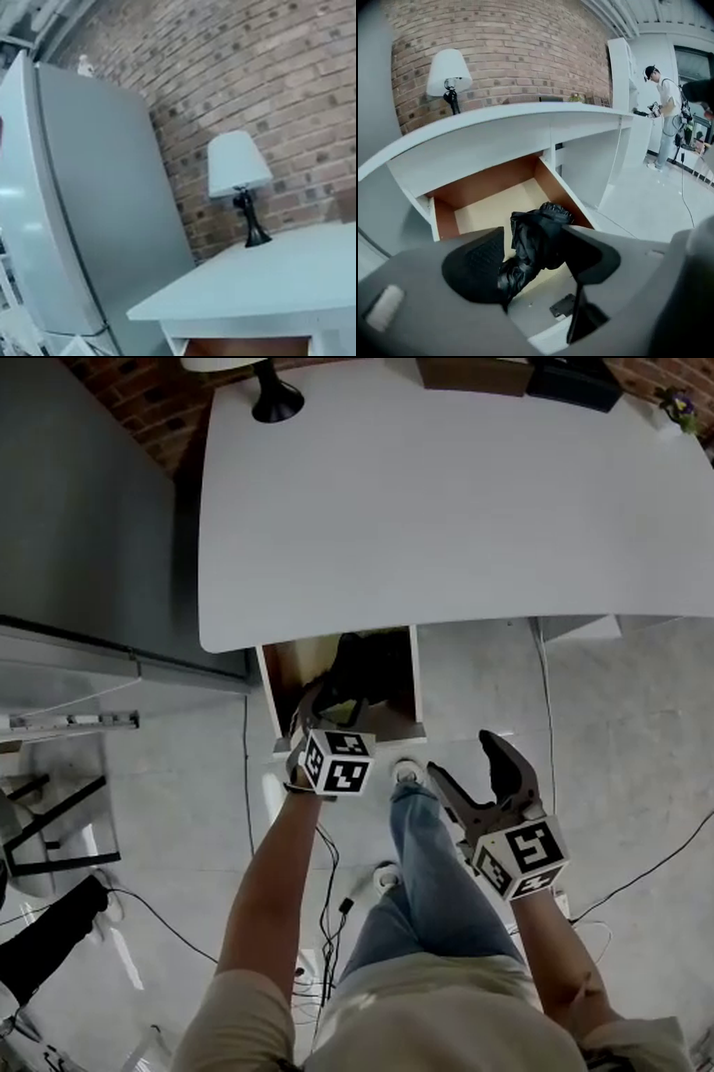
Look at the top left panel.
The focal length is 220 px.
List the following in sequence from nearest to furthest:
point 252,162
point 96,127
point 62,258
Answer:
1. point 62,258
2. point 252,162
3. point 96,127

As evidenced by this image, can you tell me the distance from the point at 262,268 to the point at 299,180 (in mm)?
460

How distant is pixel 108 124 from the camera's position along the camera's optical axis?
83.6cm

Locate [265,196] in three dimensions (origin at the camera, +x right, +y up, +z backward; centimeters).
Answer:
(32.8, -6.0, -81.8)

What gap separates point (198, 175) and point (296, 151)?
417 mm

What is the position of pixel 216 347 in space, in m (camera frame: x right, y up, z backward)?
(0.076, -0.382, -0.409)

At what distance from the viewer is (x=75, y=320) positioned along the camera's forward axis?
0.52 meters

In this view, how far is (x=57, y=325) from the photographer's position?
59.7cm

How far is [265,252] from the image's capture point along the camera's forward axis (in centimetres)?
55.1

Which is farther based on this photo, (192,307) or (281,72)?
(281,72)

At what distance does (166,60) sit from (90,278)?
3.302 ft

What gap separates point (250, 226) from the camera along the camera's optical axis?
0.70m

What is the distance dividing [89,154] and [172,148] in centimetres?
43.8

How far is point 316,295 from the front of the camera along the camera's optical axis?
22.7 cm

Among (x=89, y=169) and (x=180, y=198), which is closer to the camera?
(x=89, y=169)

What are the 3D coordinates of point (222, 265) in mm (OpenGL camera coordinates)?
(116, -232, -565)

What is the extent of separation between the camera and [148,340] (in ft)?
1.90

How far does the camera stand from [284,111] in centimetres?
78.8

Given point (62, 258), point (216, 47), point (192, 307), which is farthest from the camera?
point (216, 47)

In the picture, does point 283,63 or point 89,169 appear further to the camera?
point 283,63

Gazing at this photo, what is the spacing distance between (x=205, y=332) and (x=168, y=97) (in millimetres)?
998

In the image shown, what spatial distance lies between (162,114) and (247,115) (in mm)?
417

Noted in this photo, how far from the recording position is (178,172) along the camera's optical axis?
1.05 m
